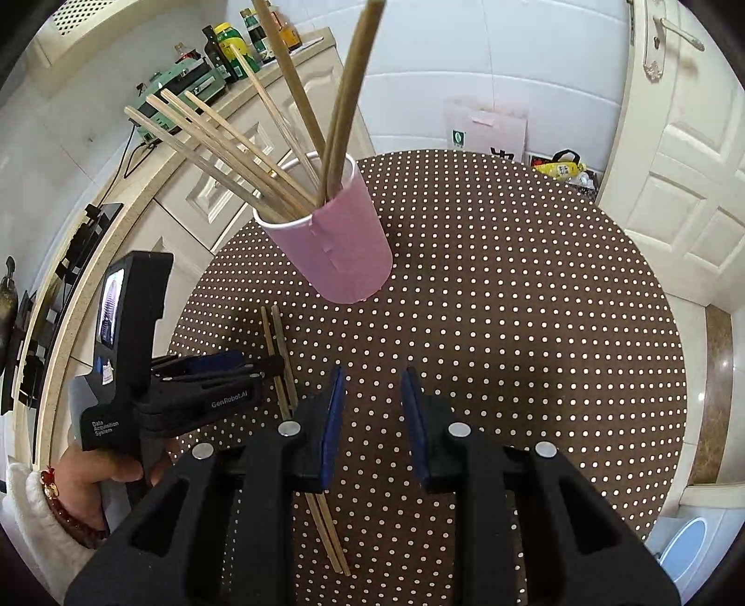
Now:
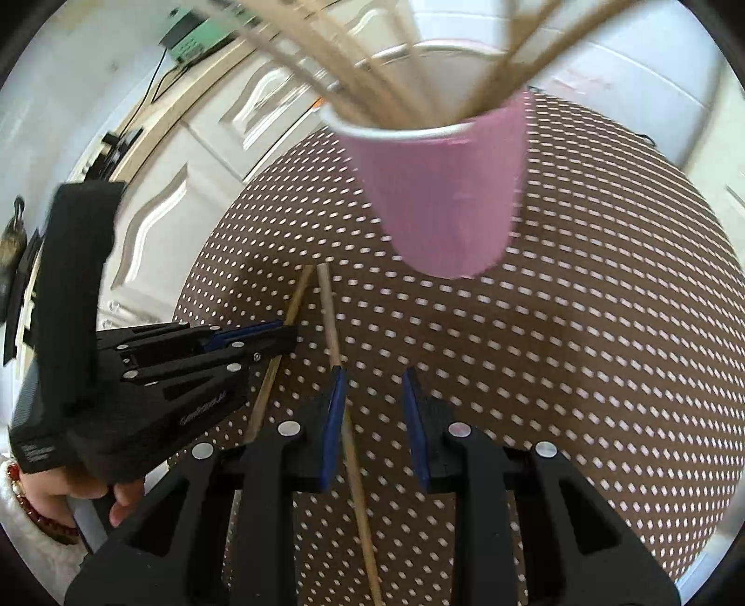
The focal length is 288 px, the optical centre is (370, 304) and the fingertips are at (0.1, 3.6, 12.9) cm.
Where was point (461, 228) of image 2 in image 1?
[337, 268]
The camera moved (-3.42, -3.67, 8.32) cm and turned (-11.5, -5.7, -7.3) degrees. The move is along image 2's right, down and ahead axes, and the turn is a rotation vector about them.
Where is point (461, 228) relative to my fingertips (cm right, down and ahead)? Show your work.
Same point in image 1: (337, 268)
Lens distortion: small
With the camera's turn undone = (337, 268) rotated by (11.5, 5.7, 7.3) degrees = (374, 205)
Disparity in x = 374 - 461 = -87 px
Pixels from centre = 374 - 370 = 4 px
Depth = (focal length · move right - pixels from centre · move ahead) / disparity = (288 · (-3.42) - 4 · 8.32) / (-87) = (-984.96 - 33.28) / (-87) = -1018.24 / (-87) = 11.7 cm
Right of the camera ≈ 3.9 cm
Down from the camera ≈ -3.3 cm
From the fingertips = (right, down, depth) - fingertips = (3.9, -3.3, 11.7) - (0.1, 3.6, 12.9) = (3.8, -6.9, -1.2) cm
Would closing now pinch that exact spot? no
